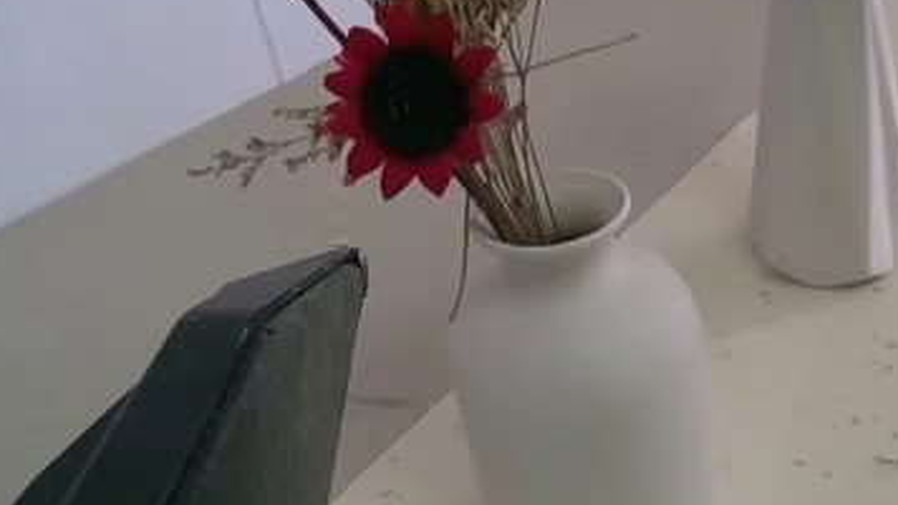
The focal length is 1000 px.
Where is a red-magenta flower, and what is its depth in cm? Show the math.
Location: (414, 104)
Edge pixels: (339, 68), (481, 139)
Span in pixels = sqrt((481 - 339)^2 + (139 - 68)^2) = 159 px
Physical span ≈ 3.7 cm
Depth = focal length * physical span / span in pixels = 1000 * 3.7 / 159 = 23.3 cm
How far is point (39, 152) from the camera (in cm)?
66.3
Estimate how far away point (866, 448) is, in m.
0.373
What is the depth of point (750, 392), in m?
0.409
